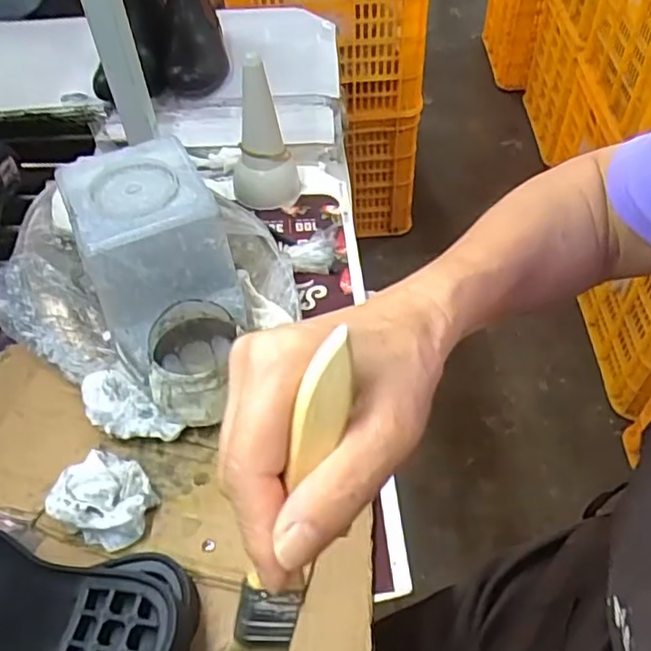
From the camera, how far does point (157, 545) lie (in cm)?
40.6

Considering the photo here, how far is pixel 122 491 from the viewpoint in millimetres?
415

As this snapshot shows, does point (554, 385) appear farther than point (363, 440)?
Yes

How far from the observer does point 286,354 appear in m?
0.205

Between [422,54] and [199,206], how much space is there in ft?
3.516

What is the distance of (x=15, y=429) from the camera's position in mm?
472

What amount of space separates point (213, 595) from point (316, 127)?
54.5cm

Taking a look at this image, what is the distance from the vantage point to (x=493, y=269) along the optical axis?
11.44 inches

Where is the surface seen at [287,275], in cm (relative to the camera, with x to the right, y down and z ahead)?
(-3.3, -4.4, 53.6)

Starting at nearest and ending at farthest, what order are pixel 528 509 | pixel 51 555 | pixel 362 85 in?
pixel 51 555, pixel 528 509, pixel 362 85

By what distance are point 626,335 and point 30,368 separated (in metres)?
1.129

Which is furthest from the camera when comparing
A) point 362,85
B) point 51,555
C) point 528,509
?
point 362,85

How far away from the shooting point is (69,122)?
810 mm

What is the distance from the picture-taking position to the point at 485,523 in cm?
120.3

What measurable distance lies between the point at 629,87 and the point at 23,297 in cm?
128.8

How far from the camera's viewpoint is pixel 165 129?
2.445ft

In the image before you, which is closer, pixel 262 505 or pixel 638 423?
pixel 262 505

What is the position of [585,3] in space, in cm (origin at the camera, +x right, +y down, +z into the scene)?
(64.0, -79.2, 152.3)

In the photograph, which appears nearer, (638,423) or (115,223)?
(115,223)

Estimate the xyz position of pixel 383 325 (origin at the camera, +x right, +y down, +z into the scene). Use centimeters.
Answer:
(2.2, 0.0, 23.2)

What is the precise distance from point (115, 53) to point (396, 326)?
20.39 inches

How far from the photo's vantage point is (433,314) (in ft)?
0.826

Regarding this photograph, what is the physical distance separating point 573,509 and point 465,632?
92.1 cm
